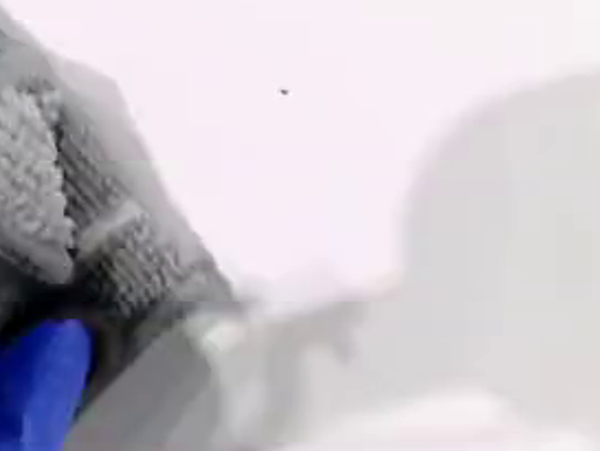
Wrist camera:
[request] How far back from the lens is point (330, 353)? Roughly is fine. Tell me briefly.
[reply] Maybe 15 cm.
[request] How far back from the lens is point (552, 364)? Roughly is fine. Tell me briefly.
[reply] Maybe 15 cm.
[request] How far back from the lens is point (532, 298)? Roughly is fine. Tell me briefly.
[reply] Maybe 14 cm.
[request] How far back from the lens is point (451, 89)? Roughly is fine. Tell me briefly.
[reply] Maybe 13 cm.
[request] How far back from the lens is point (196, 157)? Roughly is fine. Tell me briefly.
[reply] Maybe 15 cm.
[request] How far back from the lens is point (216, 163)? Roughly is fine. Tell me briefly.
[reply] Maybe 15 cm.
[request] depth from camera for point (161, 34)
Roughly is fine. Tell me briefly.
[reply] Roughly 14 cm from the viewpoint.
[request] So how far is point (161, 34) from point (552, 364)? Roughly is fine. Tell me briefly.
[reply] Estimated: 7 cm.
